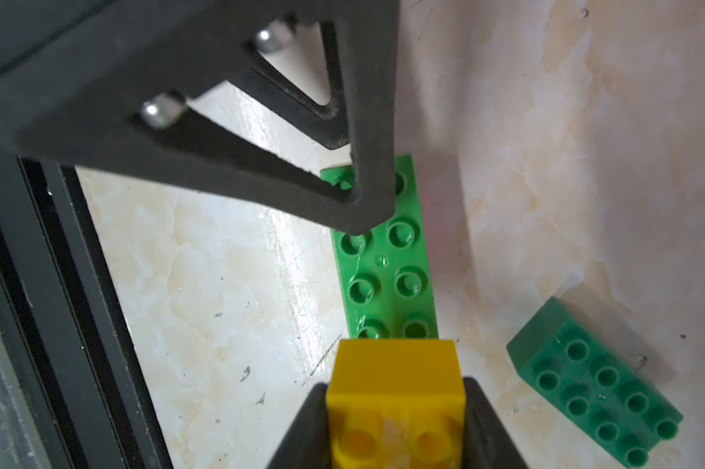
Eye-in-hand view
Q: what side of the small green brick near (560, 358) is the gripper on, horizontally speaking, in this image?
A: left
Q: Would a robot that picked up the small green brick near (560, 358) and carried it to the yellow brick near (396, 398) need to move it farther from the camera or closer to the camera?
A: closer
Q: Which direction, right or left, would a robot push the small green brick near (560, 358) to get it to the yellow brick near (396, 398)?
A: left
